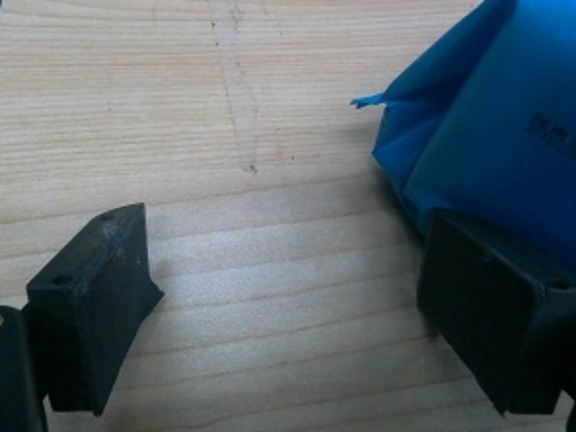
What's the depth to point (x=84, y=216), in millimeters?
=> 109 millimeters
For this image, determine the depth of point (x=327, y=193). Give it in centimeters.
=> 12.0 centimeters
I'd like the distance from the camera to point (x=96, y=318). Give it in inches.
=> 2.5 inches
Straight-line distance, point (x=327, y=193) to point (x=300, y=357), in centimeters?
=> 4.6 centimeters
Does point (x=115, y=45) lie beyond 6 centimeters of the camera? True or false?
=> true
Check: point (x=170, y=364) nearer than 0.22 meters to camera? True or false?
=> true
